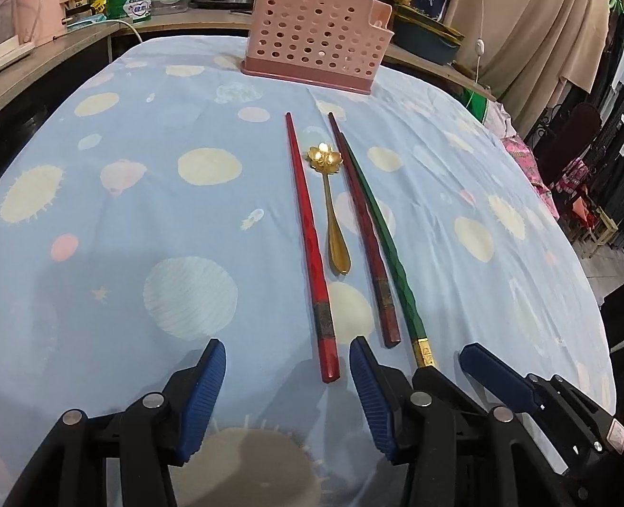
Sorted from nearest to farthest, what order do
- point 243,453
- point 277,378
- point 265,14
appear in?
point 243,453, point 277,378, point 265,14

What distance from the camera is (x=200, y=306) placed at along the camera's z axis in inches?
5.19

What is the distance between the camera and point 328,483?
9.7 centimetres

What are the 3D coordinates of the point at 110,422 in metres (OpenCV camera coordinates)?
(-0.060, 0.051, 0.062)

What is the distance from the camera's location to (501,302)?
0.190 m

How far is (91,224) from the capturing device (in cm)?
13.9

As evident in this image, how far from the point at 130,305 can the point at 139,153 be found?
0.126m

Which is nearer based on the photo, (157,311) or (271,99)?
(157,311)

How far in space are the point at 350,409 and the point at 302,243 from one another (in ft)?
0.313

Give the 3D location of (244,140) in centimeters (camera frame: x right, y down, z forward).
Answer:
(-5.2, -9.1, 22.0)

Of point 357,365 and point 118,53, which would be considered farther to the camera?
point 118,53

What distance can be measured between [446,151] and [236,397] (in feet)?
1.096

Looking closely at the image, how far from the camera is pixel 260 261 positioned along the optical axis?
0.157 metres

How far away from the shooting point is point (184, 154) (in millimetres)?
193

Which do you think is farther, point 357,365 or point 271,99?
point 271,99

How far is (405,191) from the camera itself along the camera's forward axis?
232 mm

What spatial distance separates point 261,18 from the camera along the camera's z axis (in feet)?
0.856

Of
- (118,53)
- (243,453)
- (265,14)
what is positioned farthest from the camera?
(118,53)

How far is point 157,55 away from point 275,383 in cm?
45.7

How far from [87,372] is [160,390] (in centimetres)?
3.8

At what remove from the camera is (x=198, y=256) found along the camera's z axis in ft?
0.484

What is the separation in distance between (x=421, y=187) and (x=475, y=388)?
6.73 inches

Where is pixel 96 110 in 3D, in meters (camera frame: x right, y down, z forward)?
(-0.213, -0.150, 0.209)
